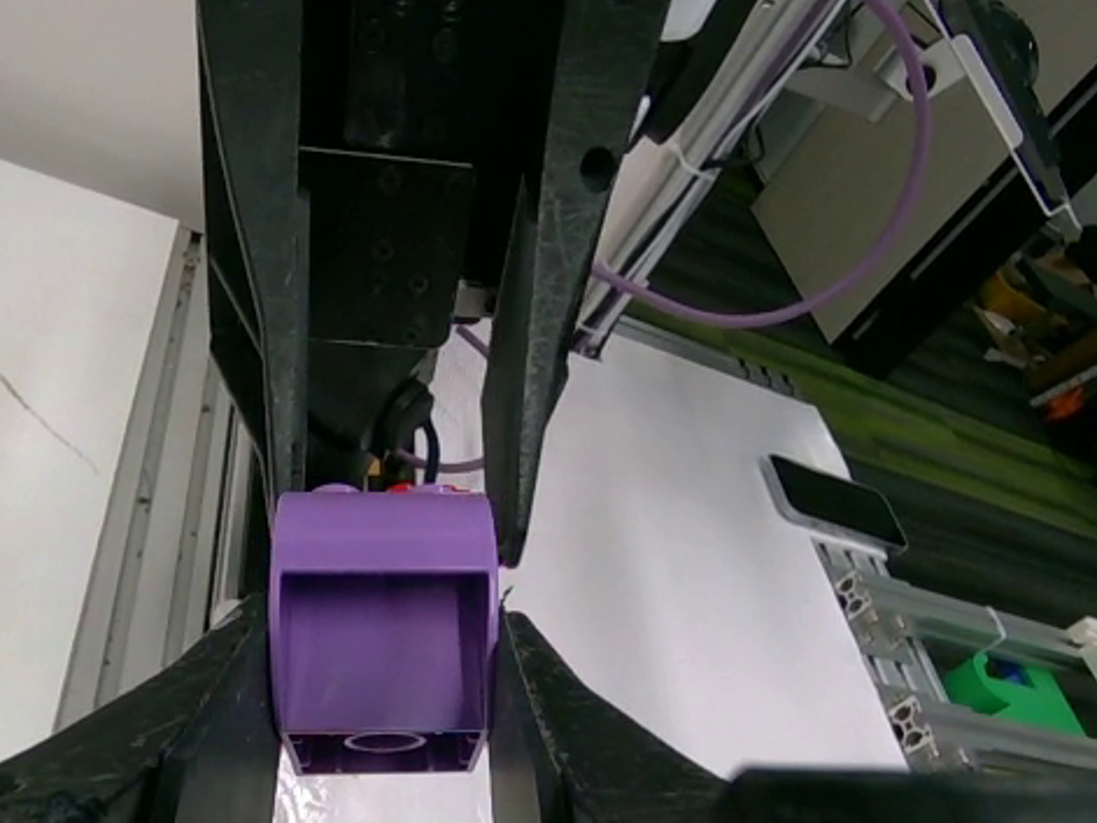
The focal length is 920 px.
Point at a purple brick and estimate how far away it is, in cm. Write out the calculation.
Location: (378, 658)
Edge pixels: (384, 493), (384, 772)
Span in the image = 772 - 493 = 279 px
Real span ≈ 4.4 cm
Distance = focal length · real span / span in the image = 920 · 4.4 / 279 = 14.5 cm
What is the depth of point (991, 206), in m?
3.111
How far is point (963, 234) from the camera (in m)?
3.199
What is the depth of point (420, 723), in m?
0.129
